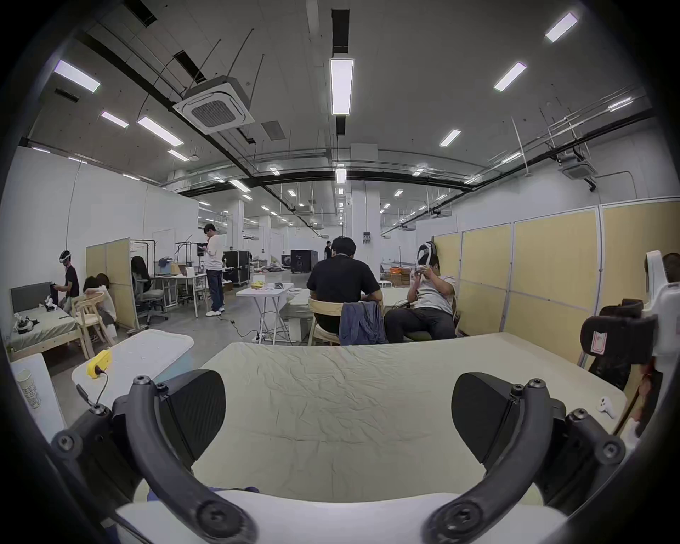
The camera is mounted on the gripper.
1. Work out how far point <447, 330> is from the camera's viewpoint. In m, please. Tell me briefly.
That's 1.31 m.
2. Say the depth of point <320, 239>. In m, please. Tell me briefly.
Close to 7.93 m.
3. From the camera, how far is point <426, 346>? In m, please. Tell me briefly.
Maybe 1.12 m.
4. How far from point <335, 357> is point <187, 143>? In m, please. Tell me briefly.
I'd say 7.77 m.
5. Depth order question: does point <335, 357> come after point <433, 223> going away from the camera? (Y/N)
N.
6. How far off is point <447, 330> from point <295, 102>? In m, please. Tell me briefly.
Roughly 5.97 m in a straight line.
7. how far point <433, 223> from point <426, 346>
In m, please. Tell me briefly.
Somewhere around 3.12 m.
